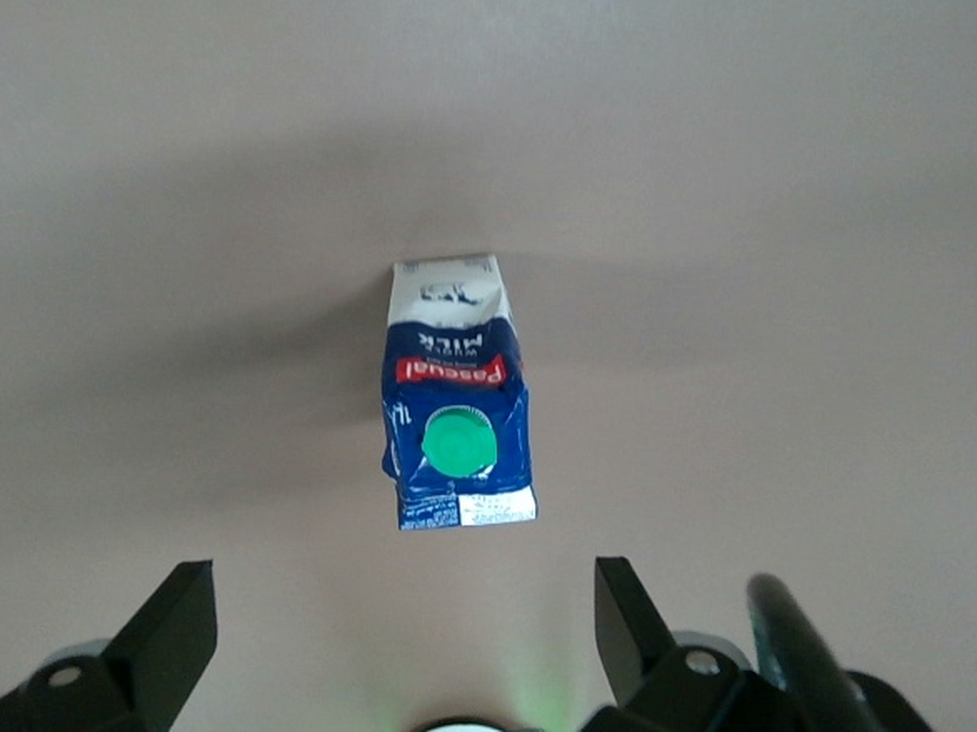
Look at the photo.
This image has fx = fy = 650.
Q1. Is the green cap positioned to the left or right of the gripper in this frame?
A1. Right.

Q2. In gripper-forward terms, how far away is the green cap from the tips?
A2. 13.0 cm.

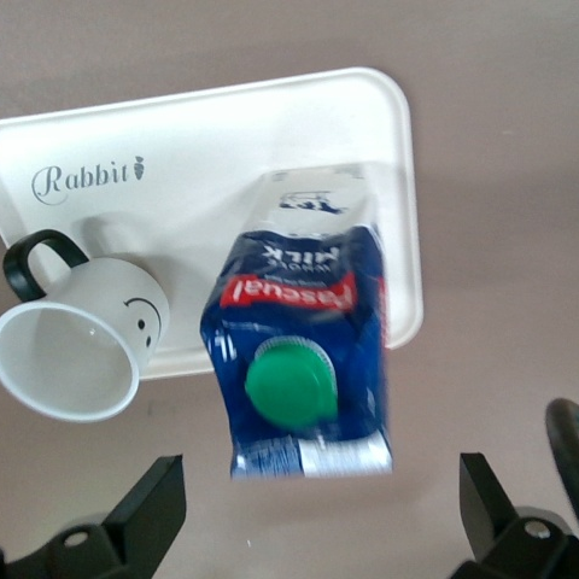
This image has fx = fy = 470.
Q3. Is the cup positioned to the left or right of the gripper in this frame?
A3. Left.

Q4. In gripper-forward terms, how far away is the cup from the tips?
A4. 19.4 cm.

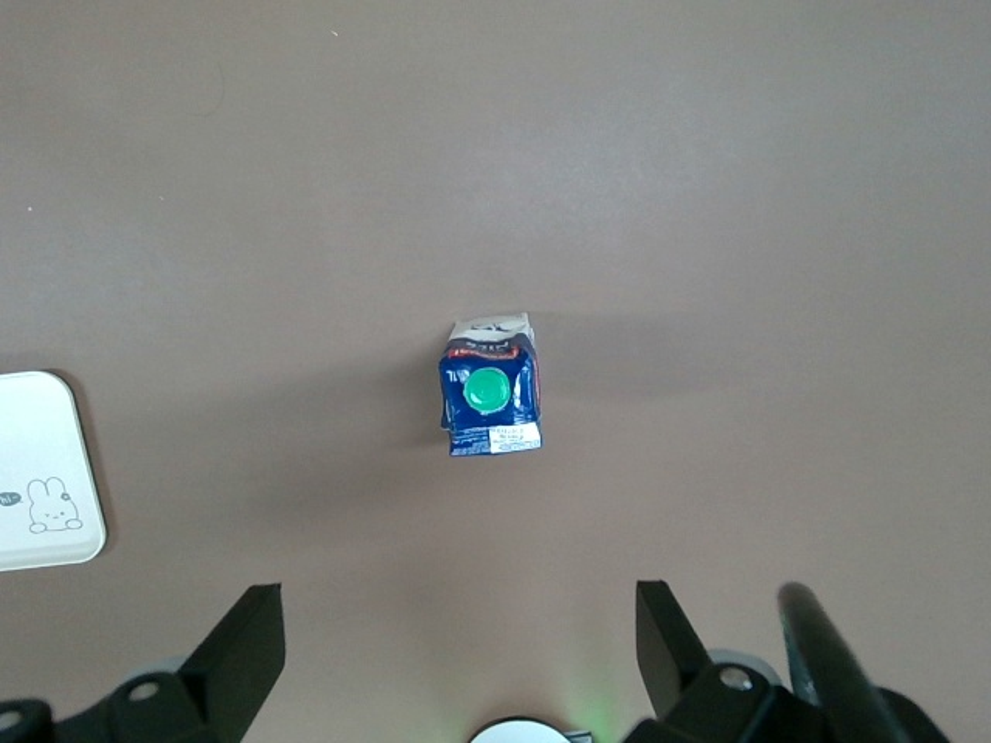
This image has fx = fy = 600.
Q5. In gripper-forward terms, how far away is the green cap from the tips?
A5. 27.0 cm.

